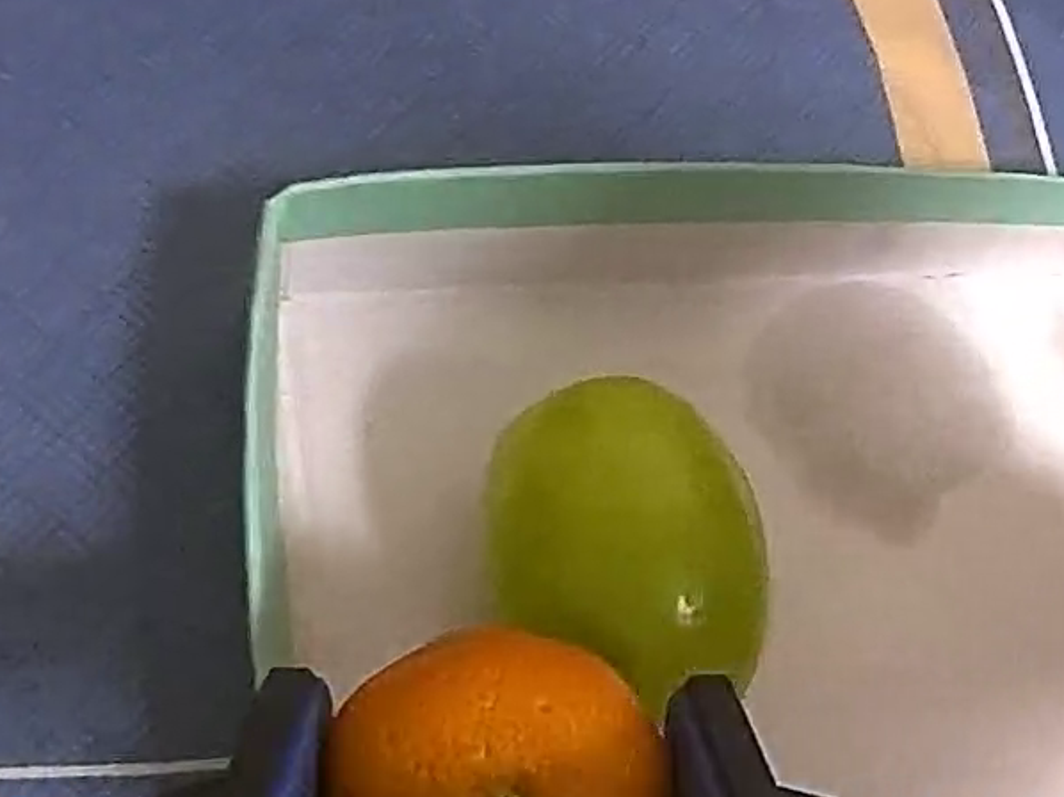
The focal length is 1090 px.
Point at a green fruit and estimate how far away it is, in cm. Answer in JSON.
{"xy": [621, 511], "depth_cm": 13.8}
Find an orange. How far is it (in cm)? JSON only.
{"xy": [491, 776], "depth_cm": 10.0}
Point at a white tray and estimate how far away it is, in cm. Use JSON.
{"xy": [997, 406], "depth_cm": 20.2}
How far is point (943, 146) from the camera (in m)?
0.222
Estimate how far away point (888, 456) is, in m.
0.192
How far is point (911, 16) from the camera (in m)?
0.235
